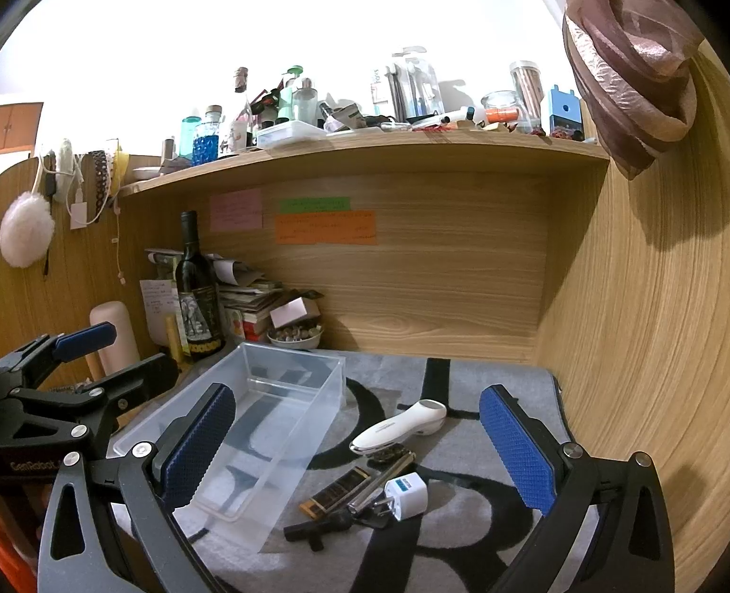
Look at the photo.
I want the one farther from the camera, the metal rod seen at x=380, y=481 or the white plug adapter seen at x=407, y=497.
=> metal rod
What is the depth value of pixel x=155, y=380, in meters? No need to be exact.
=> 0.11
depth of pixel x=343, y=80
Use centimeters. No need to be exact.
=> 44
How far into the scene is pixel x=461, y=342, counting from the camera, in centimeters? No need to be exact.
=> 54
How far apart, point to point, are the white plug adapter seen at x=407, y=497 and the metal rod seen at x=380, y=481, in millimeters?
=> 43
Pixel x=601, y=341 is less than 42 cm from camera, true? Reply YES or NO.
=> YES
